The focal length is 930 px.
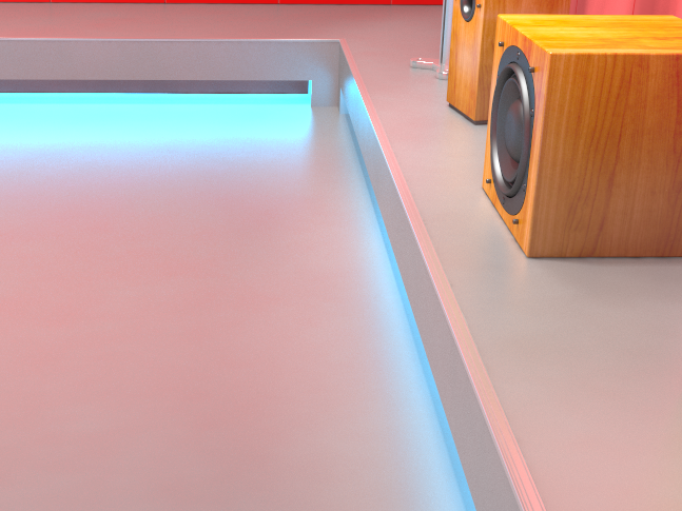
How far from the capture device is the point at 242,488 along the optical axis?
1.44 metres

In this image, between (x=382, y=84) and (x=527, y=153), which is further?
(x=382, y=84)

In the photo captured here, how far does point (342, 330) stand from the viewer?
1.90 metres

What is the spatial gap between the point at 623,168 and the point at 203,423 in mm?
826

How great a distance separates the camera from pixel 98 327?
188 centimetres

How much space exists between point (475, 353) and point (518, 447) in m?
0.22

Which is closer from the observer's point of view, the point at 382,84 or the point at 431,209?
the point at 431,209

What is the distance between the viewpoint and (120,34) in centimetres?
339

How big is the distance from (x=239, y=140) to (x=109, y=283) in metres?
1.11

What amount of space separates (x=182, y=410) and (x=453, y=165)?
845 mm

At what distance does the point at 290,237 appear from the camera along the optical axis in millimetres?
2328

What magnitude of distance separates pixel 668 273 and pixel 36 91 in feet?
8.85

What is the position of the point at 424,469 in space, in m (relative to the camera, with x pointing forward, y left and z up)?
(1.50, -0.13, -0.34)

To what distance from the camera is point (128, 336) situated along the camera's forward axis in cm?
185

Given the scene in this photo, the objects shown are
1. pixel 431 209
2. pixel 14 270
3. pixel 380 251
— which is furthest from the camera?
pixel 380 251

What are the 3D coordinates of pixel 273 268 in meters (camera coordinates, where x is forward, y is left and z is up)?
(2.16, 0.16, -0.03)

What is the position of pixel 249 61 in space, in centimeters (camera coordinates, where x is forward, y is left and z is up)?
(338, 34, 71)

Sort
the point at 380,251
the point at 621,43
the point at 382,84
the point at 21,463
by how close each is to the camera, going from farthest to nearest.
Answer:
the point at 382,84, the point at 380,251, the point at 621,43, the point at 21,463

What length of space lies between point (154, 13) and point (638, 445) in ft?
10.3

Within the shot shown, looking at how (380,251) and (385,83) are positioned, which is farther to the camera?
(385,83)

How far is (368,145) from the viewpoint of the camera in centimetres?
247

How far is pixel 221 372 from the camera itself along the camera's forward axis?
174 centimetres

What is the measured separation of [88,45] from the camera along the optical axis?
10.9 ft
